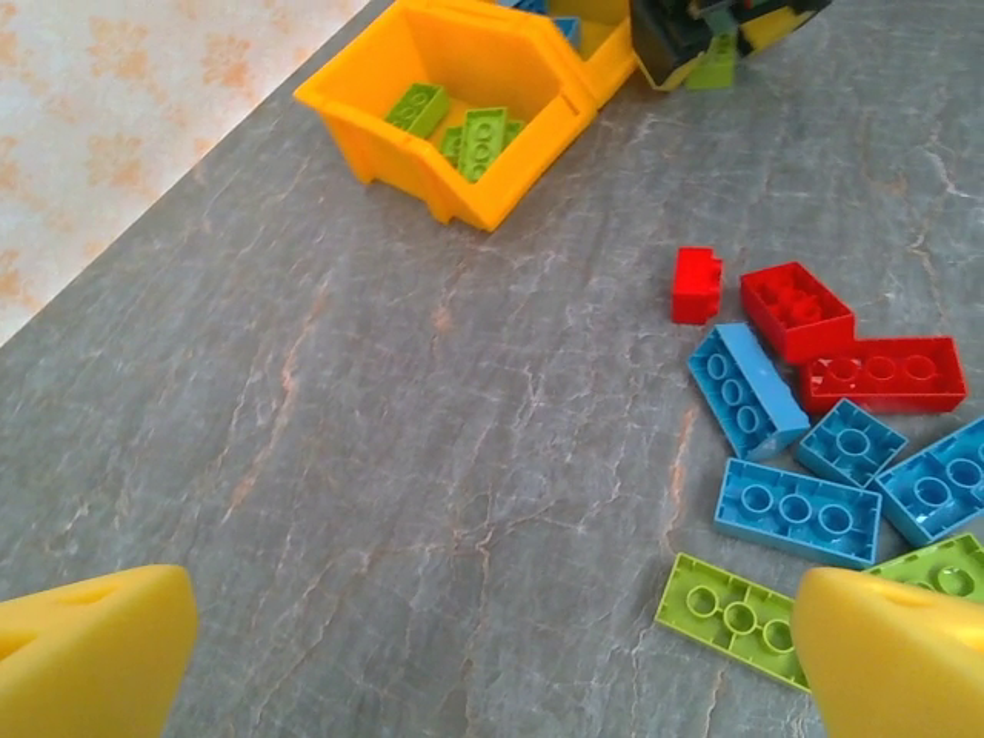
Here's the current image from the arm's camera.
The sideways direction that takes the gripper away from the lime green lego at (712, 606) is left.
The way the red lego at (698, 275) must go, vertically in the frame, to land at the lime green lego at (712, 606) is down.
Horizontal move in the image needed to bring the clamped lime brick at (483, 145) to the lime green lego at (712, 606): right.
